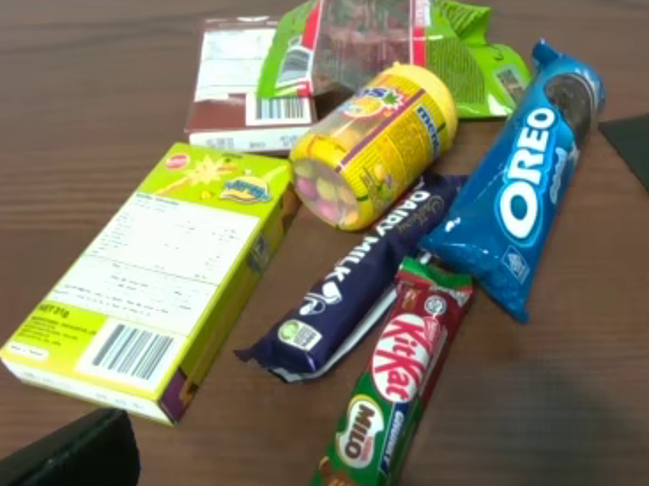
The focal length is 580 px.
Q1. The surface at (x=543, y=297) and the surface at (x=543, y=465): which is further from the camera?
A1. surface at (x=543, y=297)

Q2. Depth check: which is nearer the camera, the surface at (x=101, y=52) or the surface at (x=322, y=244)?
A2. surface at (x=322, y=244)

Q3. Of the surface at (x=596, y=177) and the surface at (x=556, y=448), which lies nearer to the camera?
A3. surface at (x=556, y=448)

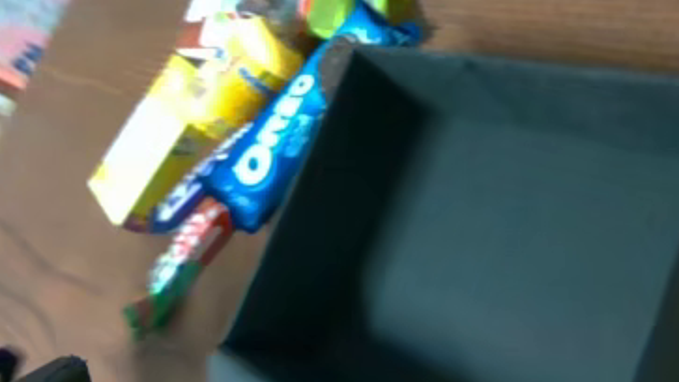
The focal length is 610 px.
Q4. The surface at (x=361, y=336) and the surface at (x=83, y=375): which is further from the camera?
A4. surface at (x=361, y=336)

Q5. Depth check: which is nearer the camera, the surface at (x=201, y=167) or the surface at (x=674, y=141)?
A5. surface at (x=674, y=141)

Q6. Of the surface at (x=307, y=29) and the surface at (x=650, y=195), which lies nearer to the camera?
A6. surface at (x=650, y=195)

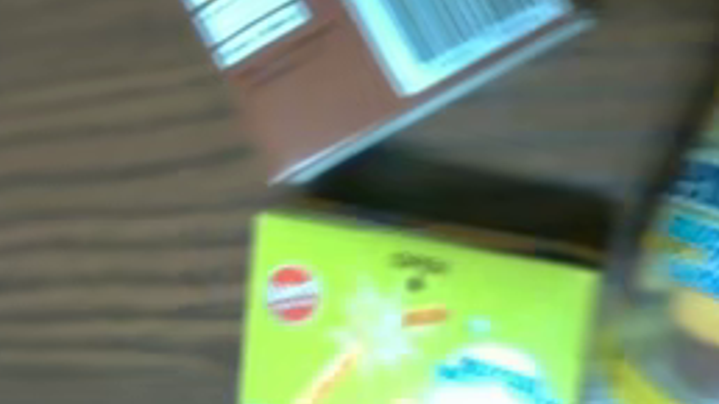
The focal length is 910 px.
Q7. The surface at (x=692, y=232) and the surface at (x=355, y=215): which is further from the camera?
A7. surface at (x=355, y=215)

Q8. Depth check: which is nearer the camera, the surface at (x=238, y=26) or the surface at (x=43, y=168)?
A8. surface at (x=238, y=26)

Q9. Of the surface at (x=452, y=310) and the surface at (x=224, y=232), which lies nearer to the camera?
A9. surface at (x=452, y=310)

